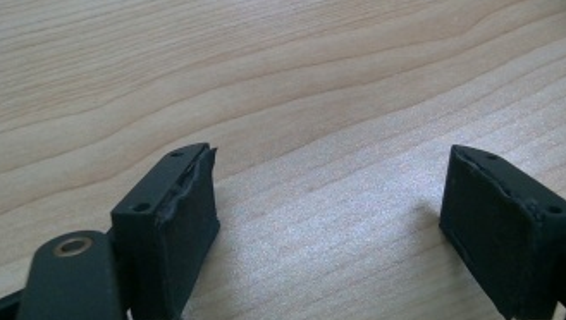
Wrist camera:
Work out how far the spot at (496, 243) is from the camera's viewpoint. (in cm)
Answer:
about 7.0 cm
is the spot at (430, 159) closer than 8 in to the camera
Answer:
yes
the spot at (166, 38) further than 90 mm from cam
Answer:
yes
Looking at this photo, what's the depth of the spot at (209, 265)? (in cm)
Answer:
about 10.2 cm
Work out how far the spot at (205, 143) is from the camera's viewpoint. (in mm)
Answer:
about 93 mm
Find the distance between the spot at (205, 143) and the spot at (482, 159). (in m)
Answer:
about 0.064 m
